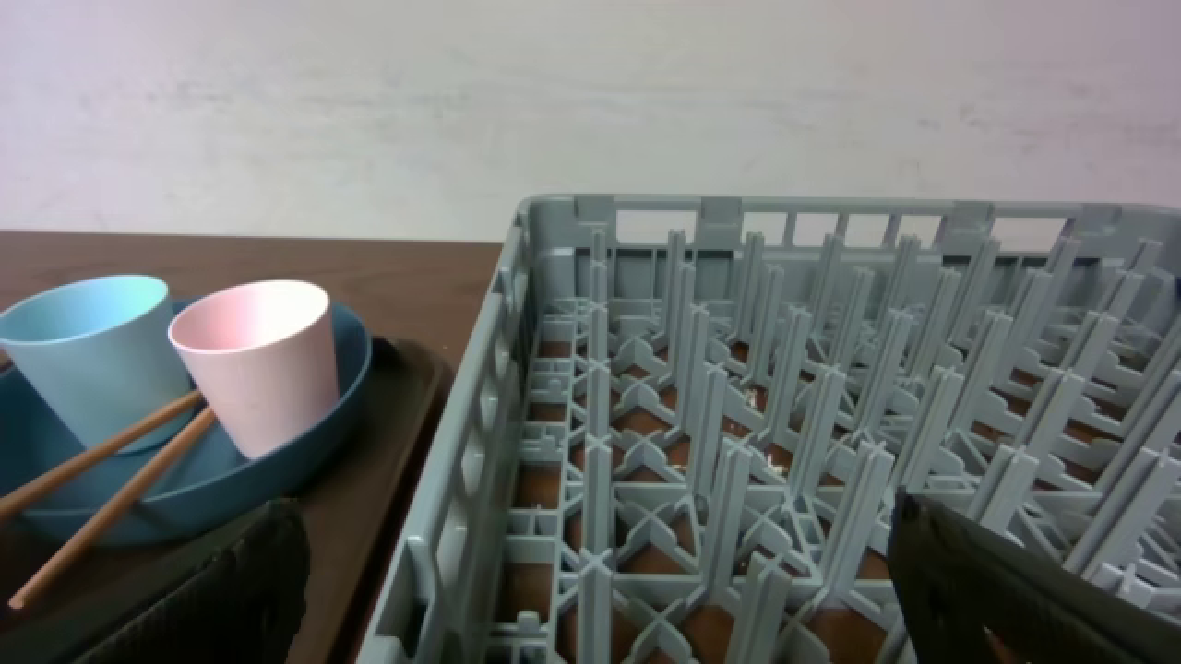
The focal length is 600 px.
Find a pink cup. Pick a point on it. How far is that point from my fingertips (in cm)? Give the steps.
Where the fingertips would meet: at (583, 549), depth ≈ 9.5 cm
Pink cup: at (255, 375), depth ≈ 28.9 cm
Ahead = object depth - fingertip depth = 28.9 - 9.5 = 19.4 cm
Right of the fingertips ≈ -15.9 cm
Down from the fingertips ≈ -1.3 cm
Distance = √(ahead² + right² + down²) = √(19.4² + (-15.9)² + (-1.3)²) = 25.1 cm
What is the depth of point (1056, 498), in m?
0.298
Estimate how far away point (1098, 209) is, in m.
0.410
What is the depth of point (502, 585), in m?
0.268
